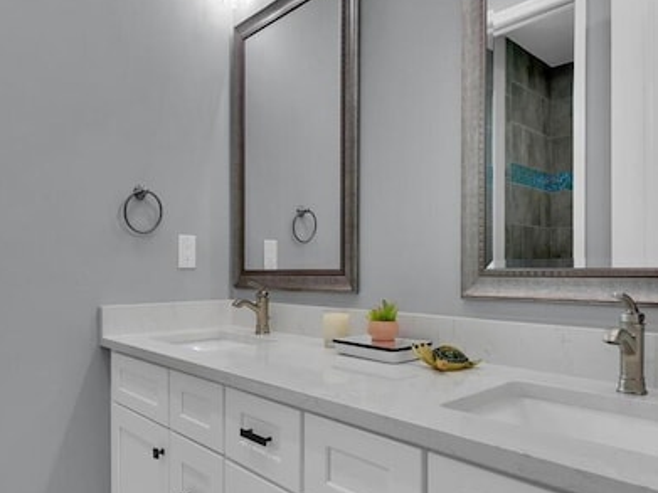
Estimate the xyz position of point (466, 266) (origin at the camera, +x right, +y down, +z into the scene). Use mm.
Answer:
(347, 53, 1388)

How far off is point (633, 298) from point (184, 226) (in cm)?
146

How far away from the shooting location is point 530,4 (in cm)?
131

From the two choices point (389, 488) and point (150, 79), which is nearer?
point (389, 488)

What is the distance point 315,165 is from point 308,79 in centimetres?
30

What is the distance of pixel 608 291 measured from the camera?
115 cm

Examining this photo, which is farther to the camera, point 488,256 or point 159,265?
point 159,265

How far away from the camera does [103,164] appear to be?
1.79 meters

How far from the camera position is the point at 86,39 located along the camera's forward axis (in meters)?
1.78

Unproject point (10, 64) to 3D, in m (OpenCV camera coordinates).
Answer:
(-0.94, -0.53, 1.62)

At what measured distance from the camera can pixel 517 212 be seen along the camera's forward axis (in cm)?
132

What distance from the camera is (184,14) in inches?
80.2

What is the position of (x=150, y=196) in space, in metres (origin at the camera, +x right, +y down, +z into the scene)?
(-0.62, -0.17, 1.90)

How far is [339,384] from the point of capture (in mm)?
1055

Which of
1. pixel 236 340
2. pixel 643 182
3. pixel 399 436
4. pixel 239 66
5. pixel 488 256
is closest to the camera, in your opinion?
pixel 399 436

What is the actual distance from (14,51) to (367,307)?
4.25ft

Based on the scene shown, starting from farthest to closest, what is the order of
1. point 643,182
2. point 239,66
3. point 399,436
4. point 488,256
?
1. point 239,66
2. point 488,256
3. point 643,182
4. point 399,436

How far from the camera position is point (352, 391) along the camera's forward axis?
3.25 feet

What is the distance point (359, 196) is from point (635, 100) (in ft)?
2.53

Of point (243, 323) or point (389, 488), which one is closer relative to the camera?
point (389, 488)

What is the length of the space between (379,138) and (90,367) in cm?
118

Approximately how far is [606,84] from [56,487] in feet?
6.14

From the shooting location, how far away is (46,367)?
1657 mm
